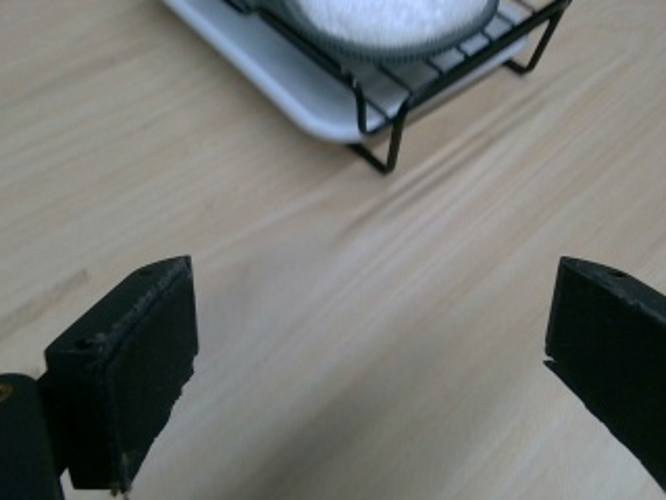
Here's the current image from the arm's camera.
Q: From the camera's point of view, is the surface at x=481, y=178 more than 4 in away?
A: yes
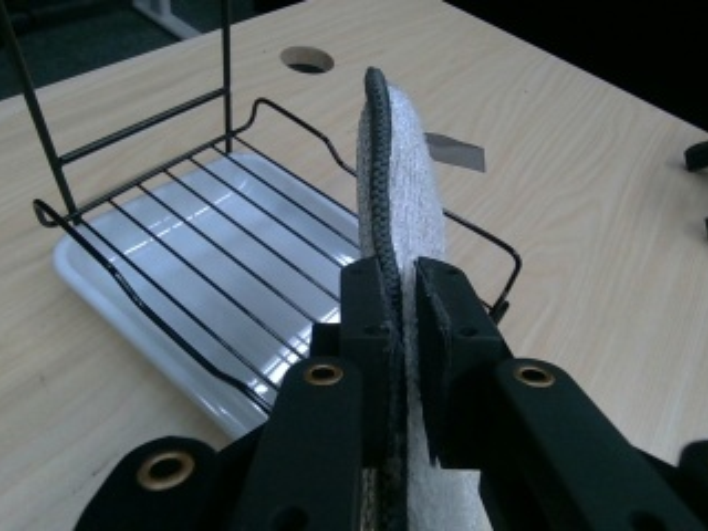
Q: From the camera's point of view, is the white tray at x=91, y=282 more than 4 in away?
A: yes
